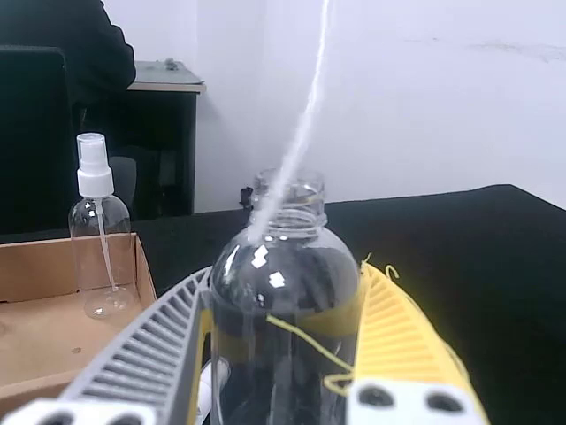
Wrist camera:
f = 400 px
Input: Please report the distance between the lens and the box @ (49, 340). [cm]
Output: About 29.9 centimeters.
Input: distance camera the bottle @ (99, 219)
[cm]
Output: Somewhere near 30.2 centimeters.
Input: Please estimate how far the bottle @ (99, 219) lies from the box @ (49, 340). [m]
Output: Approximately 0.096 meters.
